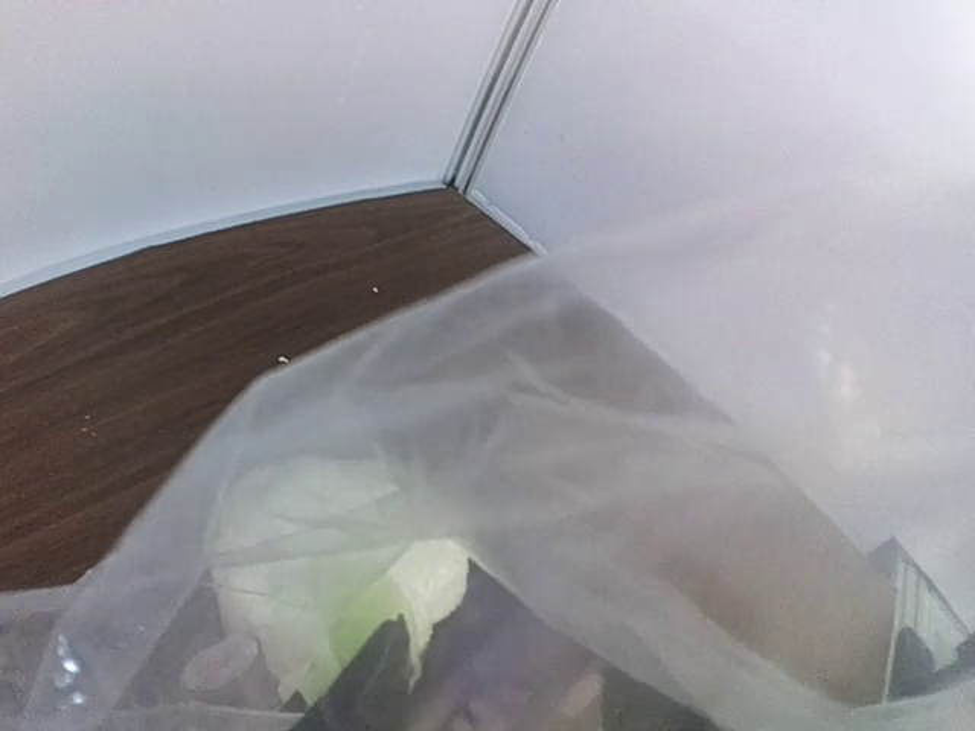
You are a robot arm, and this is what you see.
Does reaching the bag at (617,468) mean moving the hand left or right?
Right

If the end effector travels 0.2 meters straight along where it's pointed, does it stop short of the bag?
Yep

